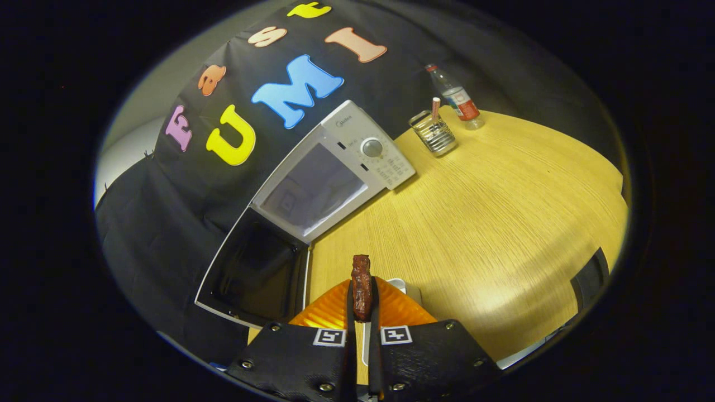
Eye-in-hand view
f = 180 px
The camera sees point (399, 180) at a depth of 400mm.
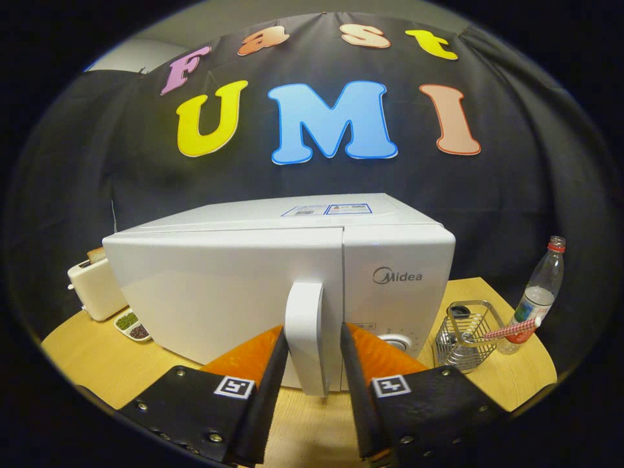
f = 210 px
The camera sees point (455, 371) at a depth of 57mm.
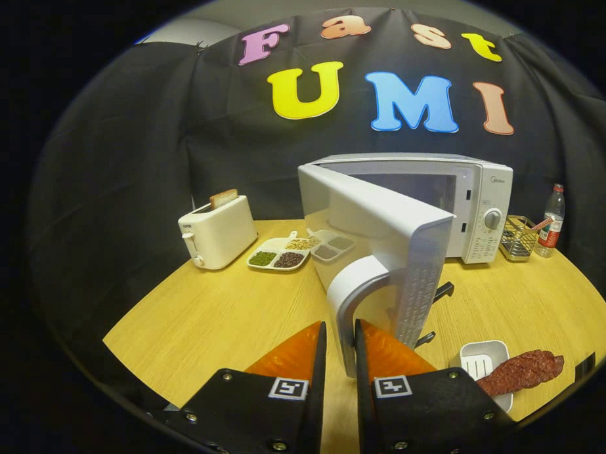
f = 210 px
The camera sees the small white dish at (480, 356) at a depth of 148mm.
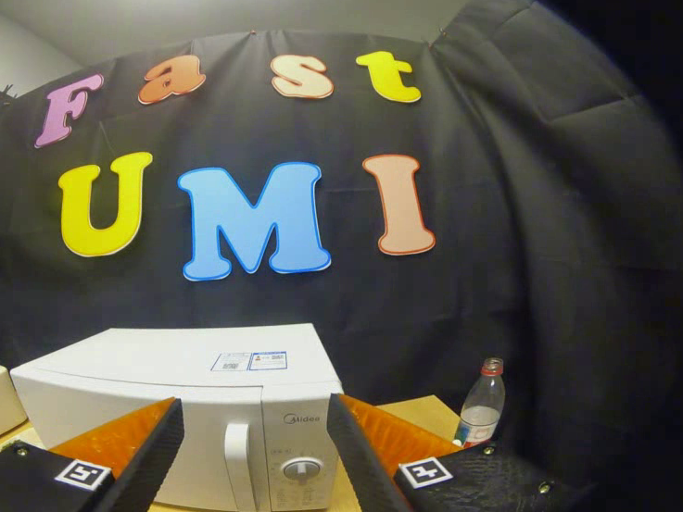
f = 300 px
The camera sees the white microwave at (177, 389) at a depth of 215mm.
